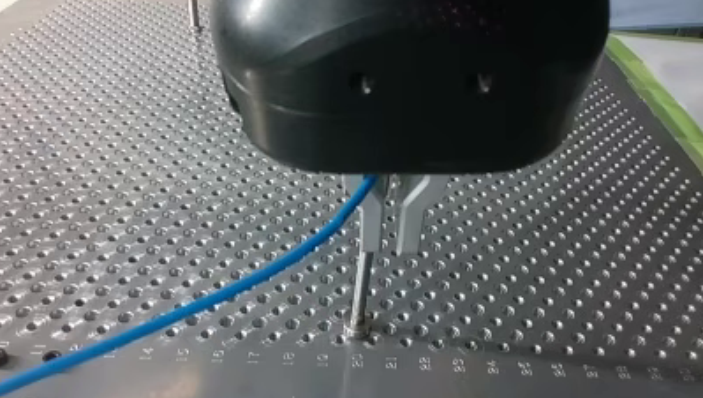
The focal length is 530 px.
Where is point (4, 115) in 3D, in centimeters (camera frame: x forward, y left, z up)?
(49.5, 31.9, 7.7)

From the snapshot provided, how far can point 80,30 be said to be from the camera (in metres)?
0.67

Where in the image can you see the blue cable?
[235, 293]

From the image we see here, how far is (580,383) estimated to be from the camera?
1.018 feet

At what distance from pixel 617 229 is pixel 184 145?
37.4 centimetres

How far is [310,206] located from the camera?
42.3cm

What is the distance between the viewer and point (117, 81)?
56.7cm

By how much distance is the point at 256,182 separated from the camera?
44.3 cm

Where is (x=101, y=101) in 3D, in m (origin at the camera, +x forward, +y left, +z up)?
(0.532, 0.247, 0.096)

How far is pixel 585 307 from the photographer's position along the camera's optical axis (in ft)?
1.18

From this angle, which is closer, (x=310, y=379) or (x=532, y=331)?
(x=310, y=379)

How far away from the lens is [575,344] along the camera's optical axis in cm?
33.4

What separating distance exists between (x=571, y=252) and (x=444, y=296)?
11.8 cm

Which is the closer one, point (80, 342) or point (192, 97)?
point (80, 342)

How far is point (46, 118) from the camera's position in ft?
1.63

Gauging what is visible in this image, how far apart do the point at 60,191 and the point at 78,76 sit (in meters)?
0.21

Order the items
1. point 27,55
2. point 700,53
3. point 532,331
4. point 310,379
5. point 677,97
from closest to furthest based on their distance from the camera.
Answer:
point 310,379, point 532,331, point 27,55, point 677,97, point 700,53

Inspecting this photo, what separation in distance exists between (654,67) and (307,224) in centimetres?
58.6
